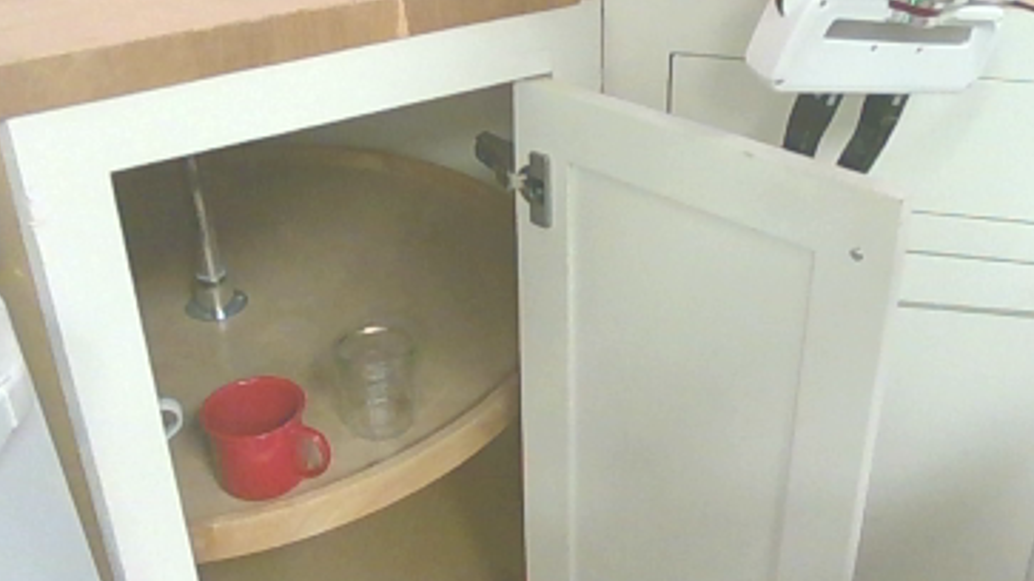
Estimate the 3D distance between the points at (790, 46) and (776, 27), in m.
0.016
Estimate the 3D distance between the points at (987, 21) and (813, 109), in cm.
14.1
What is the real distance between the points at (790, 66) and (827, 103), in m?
0.061
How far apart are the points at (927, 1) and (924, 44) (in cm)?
4.6
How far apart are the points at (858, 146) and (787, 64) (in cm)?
13.9
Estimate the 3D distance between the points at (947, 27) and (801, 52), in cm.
12.6
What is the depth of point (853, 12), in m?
0.705
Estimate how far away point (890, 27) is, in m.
0.729
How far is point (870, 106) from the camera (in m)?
0.798
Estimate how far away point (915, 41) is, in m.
0.746
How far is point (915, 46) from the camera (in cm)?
74.9
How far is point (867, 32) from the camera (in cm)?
72.2
